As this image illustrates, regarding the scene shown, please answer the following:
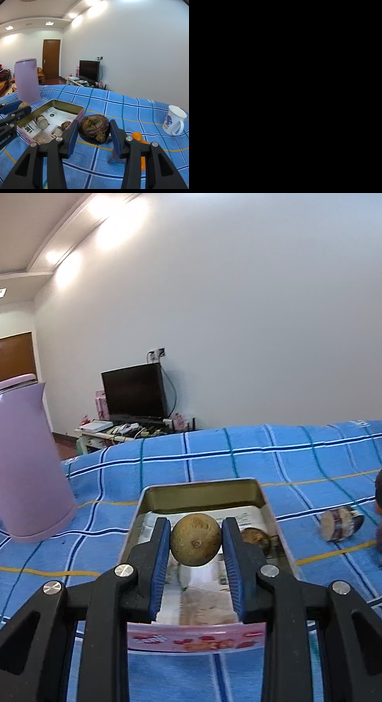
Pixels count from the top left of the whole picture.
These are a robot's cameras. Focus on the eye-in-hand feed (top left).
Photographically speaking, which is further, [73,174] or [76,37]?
[76,37]

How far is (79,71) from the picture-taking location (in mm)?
2373

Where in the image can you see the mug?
[173, 120]

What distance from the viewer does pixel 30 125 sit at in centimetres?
22.7

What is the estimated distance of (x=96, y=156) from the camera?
0.18 metres

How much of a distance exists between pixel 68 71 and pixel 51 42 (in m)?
2.02

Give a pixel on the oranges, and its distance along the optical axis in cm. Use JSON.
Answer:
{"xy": [137, 136], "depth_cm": 21.5}

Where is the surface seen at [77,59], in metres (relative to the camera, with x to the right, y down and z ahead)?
(-0.537, -1.129, 2.671)

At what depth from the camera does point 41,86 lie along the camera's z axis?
524mm

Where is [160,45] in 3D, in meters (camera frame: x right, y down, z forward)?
(0.928, -0.712, 0.848)

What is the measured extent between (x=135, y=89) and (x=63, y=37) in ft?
13.45

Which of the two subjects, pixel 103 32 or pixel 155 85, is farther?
pixel 103 32

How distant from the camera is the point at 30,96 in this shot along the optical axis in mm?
361

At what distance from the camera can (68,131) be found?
0.282 ft

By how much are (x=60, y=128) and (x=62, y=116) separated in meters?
0.07

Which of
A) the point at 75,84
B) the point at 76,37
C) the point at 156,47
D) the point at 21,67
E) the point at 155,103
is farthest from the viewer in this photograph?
the point at 76,37

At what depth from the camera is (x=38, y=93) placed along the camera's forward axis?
1.372ft

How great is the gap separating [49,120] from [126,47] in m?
1.56

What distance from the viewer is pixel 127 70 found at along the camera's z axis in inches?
55.48
